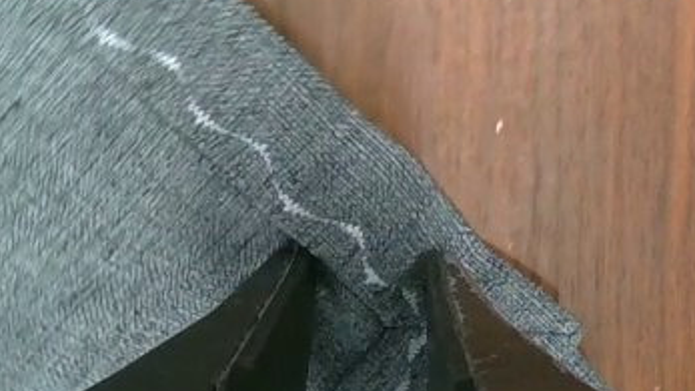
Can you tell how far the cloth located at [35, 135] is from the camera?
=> around 13.7 centimeters
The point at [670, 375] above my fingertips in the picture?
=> no
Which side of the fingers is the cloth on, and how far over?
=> left by 5.8 centimeters
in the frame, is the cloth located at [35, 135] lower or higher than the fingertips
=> higher
